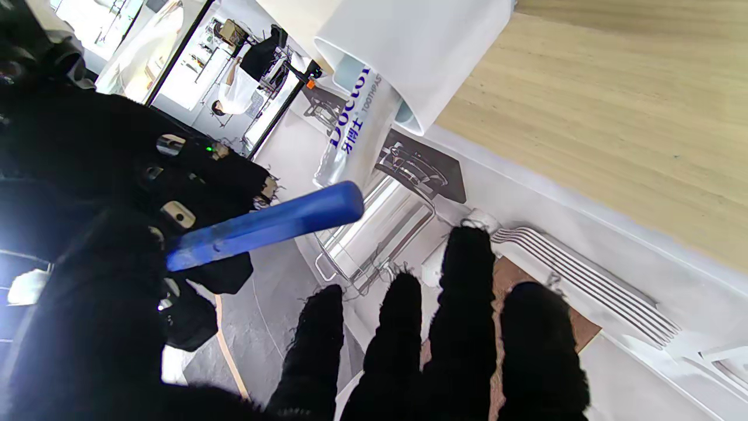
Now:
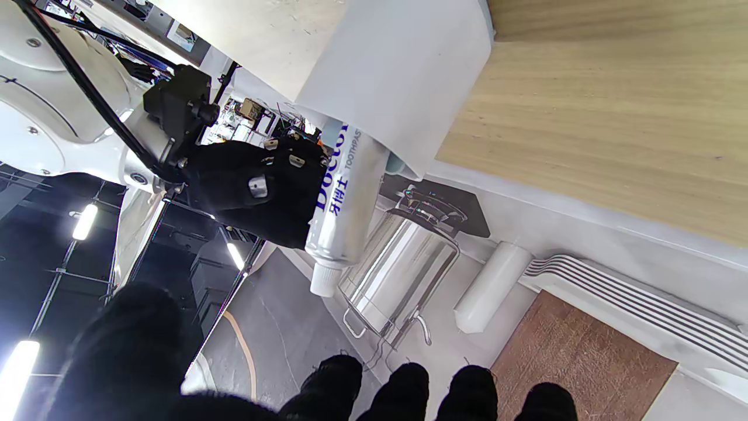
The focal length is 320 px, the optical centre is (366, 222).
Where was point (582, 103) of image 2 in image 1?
[577, 88]
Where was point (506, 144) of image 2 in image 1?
[499, 115]
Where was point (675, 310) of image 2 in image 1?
[609, 286]
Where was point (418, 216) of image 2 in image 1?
[401, 174]
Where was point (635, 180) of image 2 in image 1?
[604, 167]
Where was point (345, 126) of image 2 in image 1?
[366, 69]
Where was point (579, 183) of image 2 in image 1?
[555, 164]
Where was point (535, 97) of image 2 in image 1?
[537, 74]
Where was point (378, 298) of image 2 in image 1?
[352, 247]
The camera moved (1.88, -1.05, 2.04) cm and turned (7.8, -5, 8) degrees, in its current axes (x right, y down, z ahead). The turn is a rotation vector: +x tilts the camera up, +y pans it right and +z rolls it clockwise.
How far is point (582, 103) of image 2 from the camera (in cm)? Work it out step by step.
Same point in image 1: (577, 88)
Lens distortion: small
With the camera's turn undone = (577, 88) rotated by (-7.8, 5, -8) degrees = (588, 101)
Parallax in x = 588 - 582 = 6 px, too small to triangulate
Depth by eye ≈ 24.0 cm
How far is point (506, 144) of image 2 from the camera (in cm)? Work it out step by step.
Same point in image 1: (499, 115)
Lens distortion: small
With the camera's turn undone = (499, 115) rotated by (-7.8, 5, -8) degrees = (513, 139)
Parallax in x = 513 - 506 = 7 px, too small to triangulate
Depth by eye ≈ 39.3 cm
